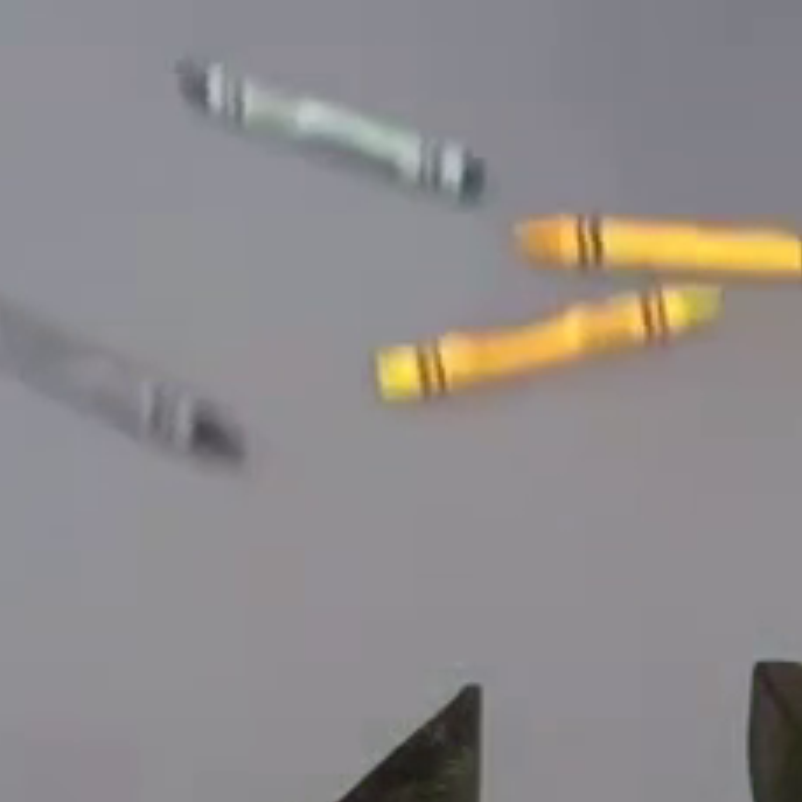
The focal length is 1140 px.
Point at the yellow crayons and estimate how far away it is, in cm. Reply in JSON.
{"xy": [586, 334], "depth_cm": 29.3}
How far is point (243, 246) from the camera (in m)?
0.305
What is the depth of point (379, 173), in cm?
31.6
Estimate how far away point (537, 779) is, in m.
0.254
